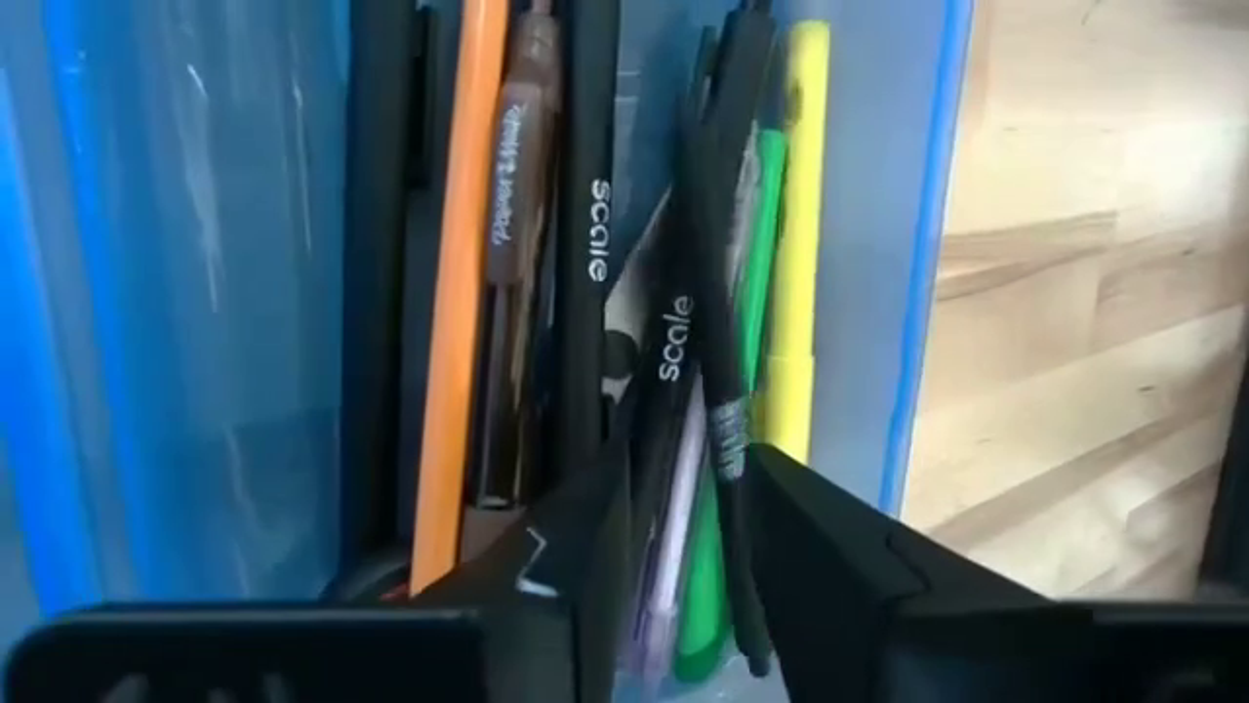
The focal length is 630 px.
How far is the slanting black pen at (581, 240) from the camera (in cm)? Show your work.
Real size ~ 1.1 cm
Endpoints: (557, 240), (610, 241)
Size in pixels = sqrt((610 - 557)**2 + (241 - 240)**2) = 53 px
Distance = focal length * real size / size in pixels = 630 * 1.1 / 53 = 13.1 cm
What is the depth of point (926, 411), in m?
0.223
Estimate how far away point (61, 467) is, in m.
0.101
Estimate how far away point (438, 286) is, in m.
0.117
